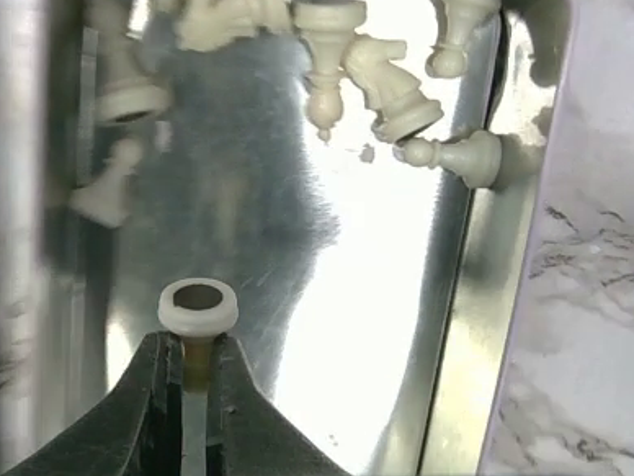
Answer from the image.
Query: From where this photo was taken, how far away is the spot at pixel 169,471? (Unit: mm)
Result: Its depth is about 93 millimetres.
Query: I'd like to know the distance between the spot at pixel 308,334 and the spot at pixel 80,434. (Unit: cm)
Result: They're about 13.4 centimetres apart.
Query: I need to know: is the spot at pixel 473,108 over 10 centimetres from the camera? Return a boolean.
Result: true
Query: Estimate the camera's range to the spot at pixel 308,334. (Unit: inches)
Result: I'd estimate 8.6 inches.
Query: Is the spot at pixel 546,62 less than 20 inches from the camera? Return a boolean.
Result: true
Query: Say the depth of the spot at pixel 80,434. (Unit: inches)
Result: Depth: 3.5 inches.
